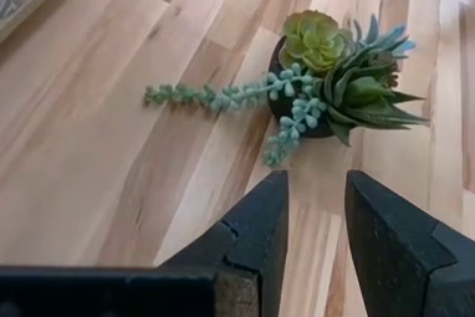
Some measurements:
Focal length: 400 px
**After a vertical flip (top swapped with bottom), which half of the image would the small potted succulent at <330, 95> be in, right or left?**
Right

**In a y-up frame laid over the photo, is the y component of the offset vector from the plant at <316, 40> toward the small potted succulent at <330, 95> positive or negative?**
Negative

